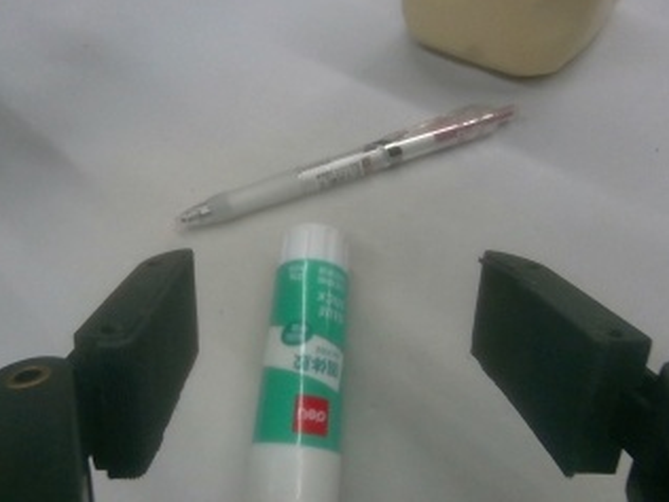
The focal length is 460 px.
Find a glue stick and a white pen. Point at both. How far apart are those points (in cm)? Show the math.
Glue stick: at (295, 452), depth ≈ 11.8 cm
White pen: at (454, 128), depth ≈ 18.8 cm
Difference across the image ≈ 12.1 cm
Depth difference = 18.8 - 11.8 = 7.0 cm
Straight-line distance = √(difference across the image² + depth difference²) = √(12.1² + 7.0²) = 14.0 cm
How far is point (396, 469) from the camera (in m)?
0.14
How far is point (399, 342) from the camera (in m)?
0.15
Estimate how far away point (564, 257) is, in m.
0.16
